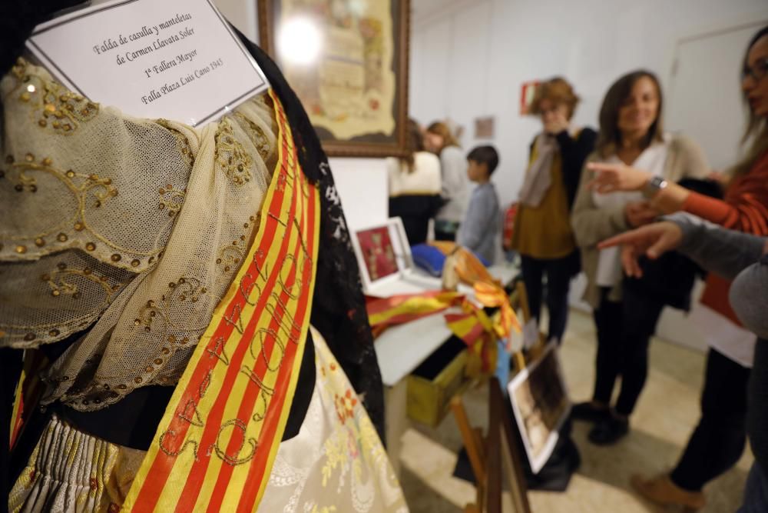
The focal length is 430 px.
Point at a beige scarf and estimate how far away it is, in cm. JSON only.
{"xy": [539, 171], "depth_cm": 250.5}
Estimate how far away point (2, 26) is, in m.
0.649
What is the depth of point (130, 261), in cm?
73.3
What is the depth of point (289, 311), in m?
0.927
